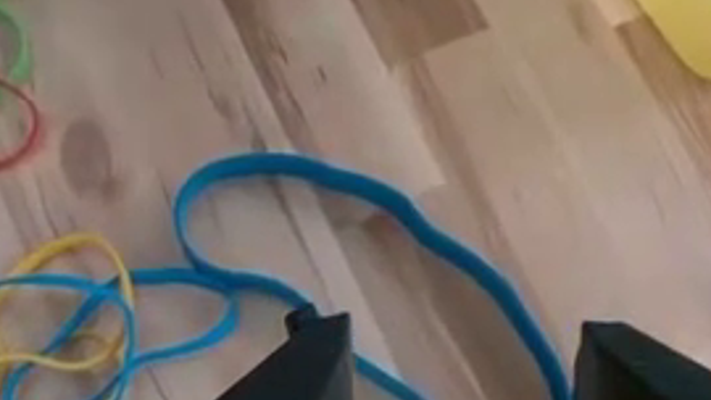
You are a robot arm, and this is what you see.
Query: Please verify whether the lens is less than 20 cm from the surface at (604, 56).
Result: No
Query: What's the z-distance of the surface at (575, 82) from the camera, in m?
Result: Looks like 0.314 m.
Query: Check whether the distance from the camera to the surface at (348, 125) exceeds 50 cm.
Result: No
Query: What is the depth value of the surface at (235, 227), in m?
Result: Maybe 0.288 m.
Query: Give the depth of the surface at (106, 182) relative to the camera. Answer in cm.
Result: Its depth is about 29.0 cm.
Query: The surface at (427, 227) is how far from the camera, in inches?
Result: About 11.2 in from the camera.
